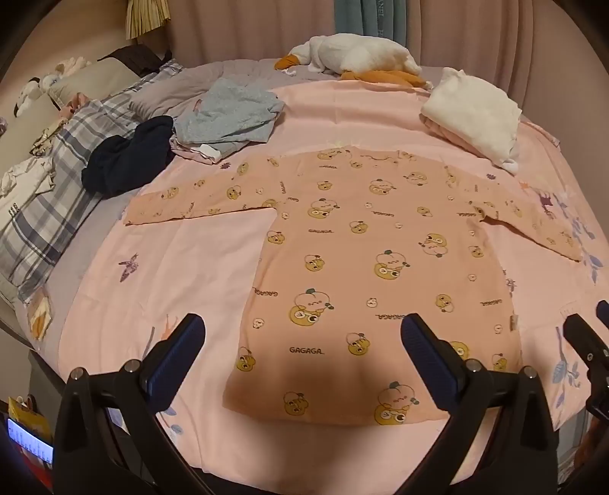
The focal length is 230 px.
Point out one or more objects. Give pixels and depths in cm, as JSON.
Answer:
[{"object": "pink sheet", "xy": [183, 259], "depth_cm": 32.4}]

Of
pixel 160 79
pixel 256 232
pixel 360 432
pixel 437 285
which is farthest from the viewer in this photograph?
pixel 160 79

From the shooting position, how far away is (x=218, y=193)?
411 mm

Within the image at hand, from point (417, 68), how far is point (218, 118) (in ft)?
2.178

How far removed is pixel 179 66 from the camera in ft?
2.714

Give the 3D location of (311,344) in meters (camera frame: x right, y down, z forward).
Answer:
(0.007, 0.103, 0.235)

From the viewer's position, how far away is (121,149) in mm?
442

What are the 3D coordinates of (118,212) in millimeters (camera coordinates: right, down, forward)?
(-447, -87, 418)

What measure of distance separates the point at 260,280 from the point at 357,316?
12.7cm

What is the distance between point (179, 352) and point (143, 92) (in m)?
0.914

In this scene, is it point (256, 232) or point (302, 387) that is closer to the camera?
point (302, 387)

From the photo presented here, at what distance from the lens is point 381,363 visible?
0.213 m

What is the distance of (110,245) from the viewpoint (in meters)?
0.353

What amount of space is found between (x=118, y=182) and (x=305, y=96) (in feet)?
1.831

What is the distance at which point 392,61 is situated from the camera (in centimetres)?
55.6

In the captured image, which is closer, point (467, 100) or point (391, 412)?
point (391, 412)

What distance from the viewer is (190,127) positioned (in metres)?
0.482

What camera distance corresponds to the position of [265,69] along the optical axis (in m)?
0.865
